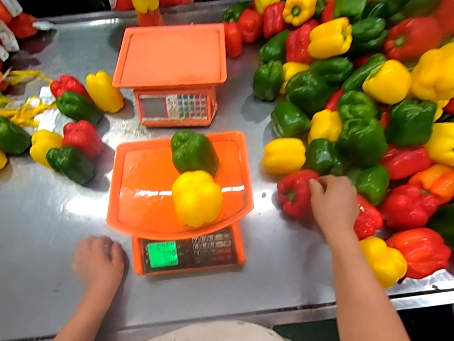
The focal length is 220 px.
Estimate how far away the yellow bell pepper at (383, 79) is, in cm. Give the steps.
Opposite edges: (402, 63), (376, 100)
Physical size ≈ 10.2 cm
Size in the image = √((402 - 376)² + (100 - 63)²) = 45 px
Depth = focal length · physical size / size in the image = 220 · 10.2 / 45 = 49.9 cm
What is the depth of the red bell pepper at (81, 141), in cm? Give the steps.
Opposite edges: (63, 127), (103, 148)
Physical size ≈ 12.4 cm
Size in the image = √((103 - 63)² + (148 - 127)²) = 45 px
Depth = focal length · physical size / size in the image = 220 · 12.4 / 45 = 60.6 cm
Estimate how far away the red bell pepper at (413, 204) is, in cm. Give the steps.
Opposite edges: (422, 189), (391, 229)
Physical size ≈ 11.2 cm
Size in the image = √((422 - 391)² + (229 - 189)²) = 51 px
Depth = focal length · physical size / size in the image = 220 · 11.2 / 51 = 48.3 cm
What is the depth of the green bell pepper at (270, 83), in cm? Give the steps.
Opposite edges: (269, 61), (269, 101)
Physical size ≈ 12.2 cm
Size in the image = 101 - 61 = 40 px
Depth = focal length · physical size / size in the image = 220 · 12.2 / 40 = 67.1 cm
